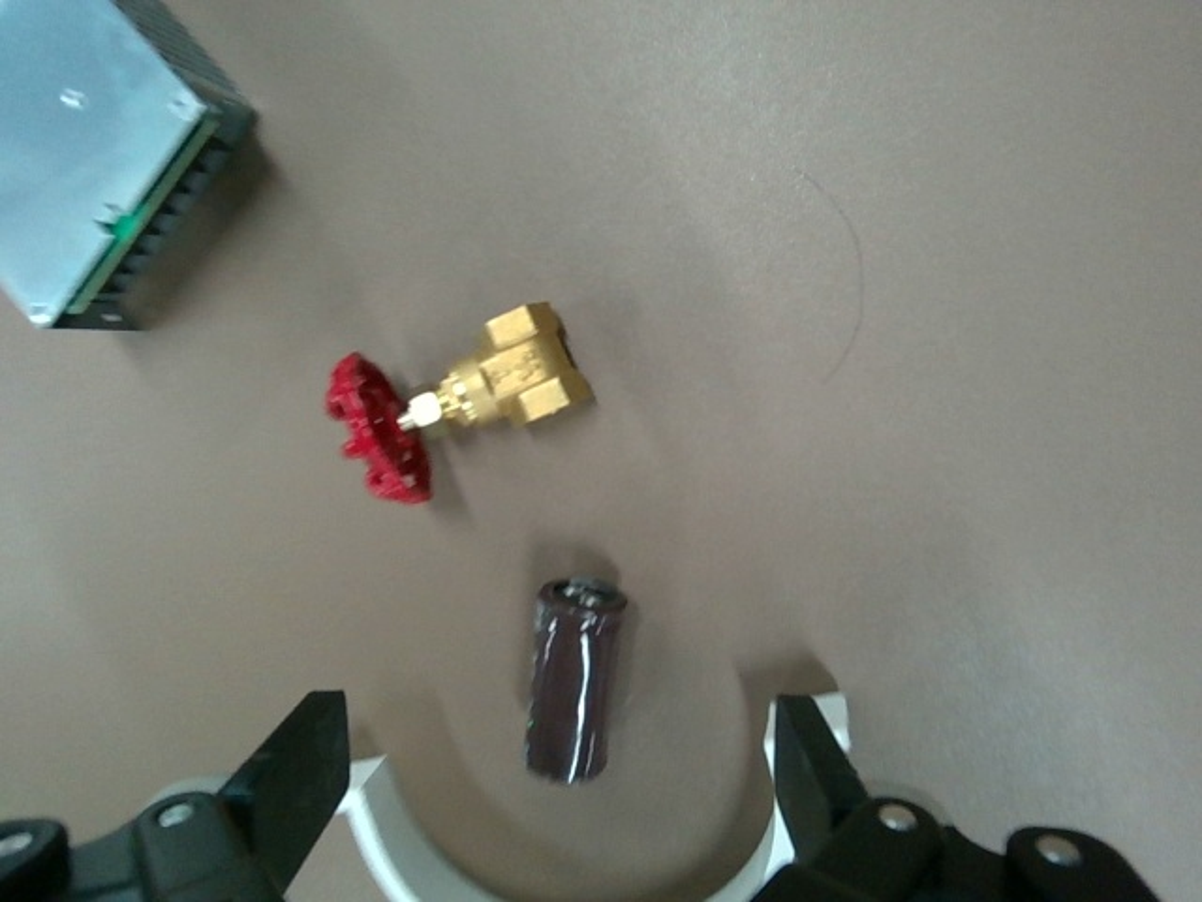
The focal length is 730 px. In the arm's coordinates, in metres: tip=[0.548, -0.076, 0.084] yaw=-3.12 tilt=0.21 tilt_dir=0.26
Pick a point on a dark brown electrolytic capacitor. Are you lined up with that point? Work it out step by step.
Dark brown electrolytic capacitor: pixel (577, 615)
Going straight down, the gripper lands at: (624, 612)
Offset right in the image ≈ -0.014 m
Offset up in the image ≈ 0.002 m
Image right, in the arm's axes = (cos(yaw), sin(yaw)) = (cos(-3.12), sin(-3.12)) = (-1.000, -0.022)
Image up, in the arm's axes = (-sin(yaw), cos(yaw)) = (0.022, -1.000)
Move = offset right × image right + offset up × image up = -0.014 × (-1.000, -0.022) + 0.002 × (0.022, -1.000) = (0.014, -0.002) m
Target = tip + move = (0.548, -0.076) + (0.014, -0.002) = (0.562, -0.078) m
Distance to move = √(0.014² + (-0.002)²) = 0.014 m
Lined up (within 0.02 m)? 0.014 < 0.02, so yes
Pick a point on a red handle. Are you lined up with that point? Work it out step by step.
Red handle: pixel (361, 399)
Going straight down, the gripper lands at: (624, 612)
Offset right in the image ≈ -0.074 m
Offset up in the image ≈ 0.073 m
Image right, in the arm's axes = (cos(yaw), sin(yaw)) = (cos(-3.12), sin(-3.12)) = (-1.000, -0.022)
Image up, in the arm's axes = (-sin(yaw), cos(yaw)) = (0.022, -1.000)
Move = offset right × image right + offset up × image up = -0.074 × (-1.000, -0.022) + 0.073 × (0.022, -1.000) = (0.076, -0.071) m
Target = tip + move = (0.548, -0.076) + (0.076, -0.071) = (0.624, -0.147) m
Distance to move = √(0.076² + (-0.071)²) = 0.104 m
Lined up (within 0.02 m)? 0.104 ≥ 0.02, so no
